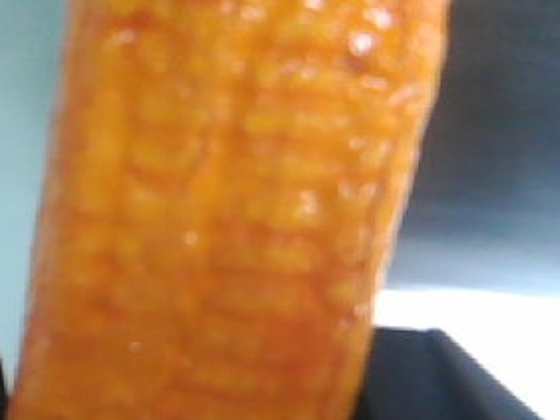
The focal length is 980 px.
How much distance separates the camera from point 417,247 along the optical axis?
0.189m

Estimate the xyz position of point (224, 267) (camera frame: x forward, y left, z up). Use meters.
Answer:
(0.094, 0.005, -0.005)

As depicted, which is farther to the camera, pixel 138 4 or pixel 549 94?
pixel 549 94

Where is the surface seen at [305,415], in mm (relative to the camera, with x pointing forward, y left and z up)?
(100, -2, -20)

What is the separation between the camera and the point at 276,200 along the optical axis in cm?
9.3

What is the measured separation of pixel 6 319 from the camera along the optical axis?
22.5cm

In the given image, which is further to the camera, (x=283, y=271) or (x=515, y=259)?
(x=515, y=259)

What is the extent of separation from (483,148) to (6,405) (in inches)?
4.12

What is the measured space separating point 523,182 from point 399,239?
0.95 inches

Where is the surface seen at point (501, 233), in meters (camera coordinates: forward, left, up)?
(0.188, -0.040, -0.004)

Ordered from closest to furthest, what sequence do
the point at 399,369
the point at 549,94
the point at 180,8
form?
the point at 180,8, the point at 399,369, the point at 549,94

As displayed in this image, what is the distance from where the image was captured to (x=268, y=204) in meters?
0.093

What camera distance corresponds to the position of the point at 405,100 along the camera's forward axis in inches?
3.78

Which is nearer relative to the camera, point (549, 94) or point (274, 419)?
point (274, 419)

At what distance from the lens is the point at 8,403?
0.113m

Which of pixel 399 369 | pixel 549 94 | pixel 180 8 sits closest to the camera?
pixel 180 8

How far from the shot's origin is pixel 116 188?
0.092 m

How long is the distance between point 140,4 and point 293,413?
42 millimetres

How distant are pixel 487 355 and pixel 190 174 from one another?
0.119 metres

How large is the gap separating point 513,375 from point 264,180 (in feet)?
0.390

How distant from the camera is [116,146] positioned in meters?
0.092

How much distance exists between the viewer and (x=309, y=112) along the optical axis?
9.2cm
